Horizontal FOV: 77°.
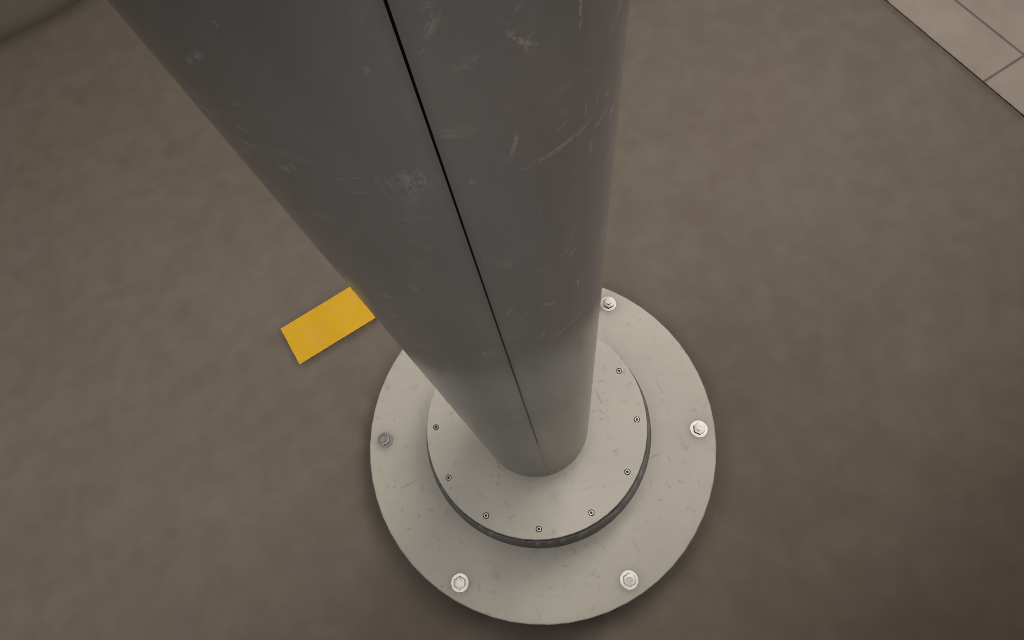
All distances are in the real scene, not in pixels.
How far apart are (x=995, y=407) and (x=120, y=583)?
1.409 meters

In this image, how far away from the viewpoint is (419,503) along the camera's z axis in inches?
38.88

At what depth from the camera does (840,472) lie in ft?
3.248

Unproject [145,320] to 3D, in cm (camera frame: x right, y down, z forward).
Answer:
(-67.8, 0.1, 119.1)

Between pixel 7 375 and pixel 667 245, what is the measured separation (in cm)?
122.3

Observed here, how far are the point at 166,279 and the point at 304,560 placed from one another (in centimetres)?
59.4

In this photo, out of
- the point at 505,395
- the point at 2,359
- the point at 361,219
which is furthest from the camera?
the point at 2,359

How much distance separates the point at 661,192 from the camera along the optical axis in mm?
1182

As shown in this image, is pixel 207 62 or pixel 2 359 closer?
pixel 207 62

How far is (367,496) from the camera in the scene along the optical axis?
1044 millimetres

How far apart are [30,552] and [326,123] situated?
4.108 feet

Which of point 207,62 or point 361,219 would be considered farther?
point 361,219

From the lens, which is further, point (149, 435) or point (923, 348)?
point (149, 435)

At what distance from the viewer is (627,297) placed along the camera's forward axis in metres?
1.119

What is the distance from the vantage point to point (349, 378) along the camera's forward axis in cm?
111.6

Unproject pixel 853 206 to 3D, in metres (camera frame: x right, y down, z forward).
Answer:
(0.603, -0.200, 1.138)

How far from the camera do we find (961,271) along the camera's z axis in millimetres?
1080

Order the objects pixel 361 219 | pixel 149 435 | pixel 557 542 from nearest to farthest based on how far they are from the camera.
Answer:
pixel 361 219 → pixel 557 542 → pixel 149 435

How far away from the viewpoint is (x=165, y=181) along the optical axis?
1294mm

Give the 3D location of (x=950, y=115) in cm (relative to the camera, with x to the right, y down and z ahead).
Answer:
(80.4, -37.5, 118.1)

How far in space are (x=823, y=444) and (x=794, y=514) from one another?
0.120 meters

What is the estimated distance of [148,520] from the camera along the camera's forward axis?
1064 millimetres

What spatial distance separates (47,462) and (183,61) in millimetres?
1244
